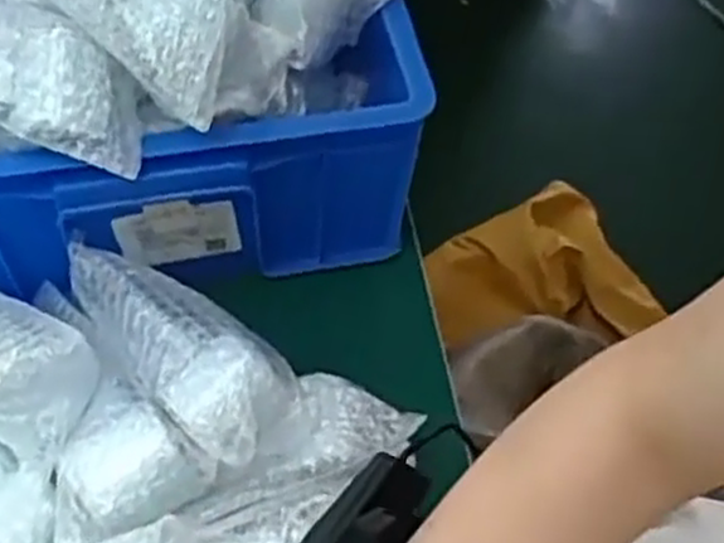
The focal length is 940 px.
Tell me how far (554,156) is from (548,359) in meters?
1.01

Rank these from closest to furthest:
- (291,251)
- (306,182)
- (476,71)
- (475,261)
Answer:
(306,182)
(291,251)
(475,261)
(476,71)

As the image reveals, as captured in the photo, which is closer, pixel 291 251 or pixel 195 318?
pixel 195 318

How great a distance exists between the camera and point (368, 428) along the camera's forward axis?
545 millimetres

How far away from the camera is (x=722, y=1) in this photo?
1892mm

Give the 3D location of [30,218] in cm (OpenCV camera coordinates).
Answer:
(-21.0, -3.3, 58.0)

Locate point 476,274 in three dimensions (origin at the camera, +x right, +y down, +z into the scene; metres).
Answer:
(0.177, 0.003, 1.484)

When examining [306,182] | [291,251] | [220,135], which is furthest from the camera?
[291,251]

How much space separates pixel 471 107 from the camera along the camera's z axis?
1881mm

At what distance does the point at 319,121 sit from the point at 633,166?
155.4cm

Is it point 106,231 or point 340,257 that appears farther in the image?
point 340,257

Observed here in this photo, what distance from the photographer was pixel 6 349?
0.49m

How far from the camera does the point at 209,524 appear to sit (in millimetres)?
507

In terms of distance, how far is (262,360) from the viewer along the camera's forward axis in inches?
20.58

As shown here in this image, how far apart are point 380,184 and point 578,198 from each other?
1014 mm

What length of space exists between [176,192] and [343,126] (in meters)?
0.11

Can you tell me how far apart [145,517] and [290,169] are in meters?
0.22

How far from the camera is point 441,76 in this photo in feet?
6.02

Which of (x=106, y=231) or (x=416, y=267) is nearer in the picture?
(x=106, y=231)

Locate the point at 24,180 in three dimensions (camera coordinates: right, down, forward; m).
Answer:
(-0.194, -0.052, 0.525)

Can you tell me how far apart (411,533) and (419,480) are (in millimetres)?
29

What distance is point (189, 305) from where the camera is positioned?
0.54m

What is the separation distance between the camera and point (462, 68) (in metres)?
1.85
